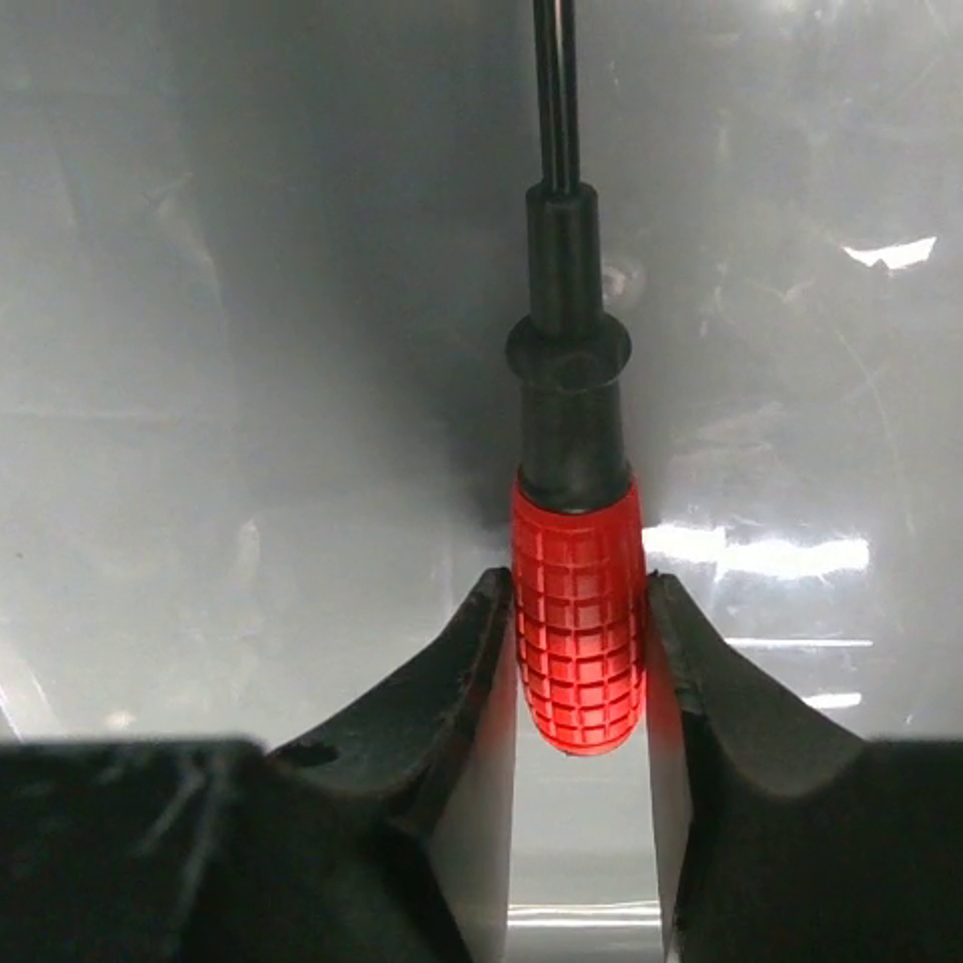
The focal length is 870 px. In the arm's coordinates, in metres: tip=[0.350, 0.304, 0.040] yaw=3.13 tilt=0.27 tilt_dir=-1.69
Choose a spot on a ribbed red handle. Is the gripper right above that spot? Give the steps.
Ribbed red handle: pixel (578, 638)
Where the gripper would land: (587, 593)
Error right in the picture ≈ -0.002 m
Error up in the picture ≈ 0.001 m
Picture right, in the arm's axes = (cos(yaw), sin(yaw)) = (cos(3.13), sin(3.13)) = (-1.000, 0.012)
Picture up, in the arm's axes = (-sin(yaw), cos(yaw)) = (-0.012, -1.000)
Move = error right * picture right + error up * picture up = -0.002 * (-1.000, 0.012) + 0.001 * (-0.012, -1.000) = (0.002, -0.001) m
New position = tip + move = (0.350, 0.304) + (0.002, -0.001) = (0.352, 0.303) m
Distance to move = sqrt(0.002^2 + (-0.001)^2) = 0.002 m
Lined up (within 0.02 m)? 0.002 < 0.02, so yes
